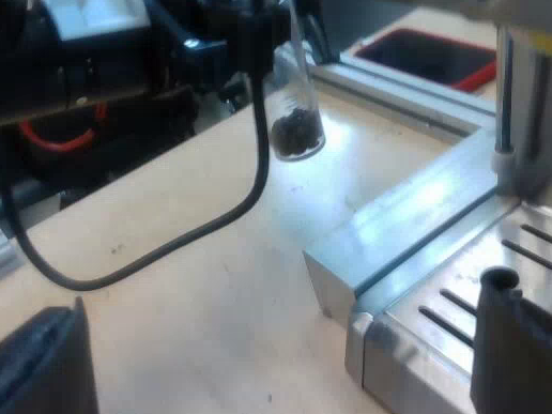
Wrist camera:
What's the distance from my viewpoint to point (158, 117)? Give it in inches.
46.7 inches
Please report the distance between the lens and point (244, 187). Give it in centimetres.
55.7 centimetres
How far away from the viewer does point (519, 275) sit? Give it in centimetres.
32.9 centimetres
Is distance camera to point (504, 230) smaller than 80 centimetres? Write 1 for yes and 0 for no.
1
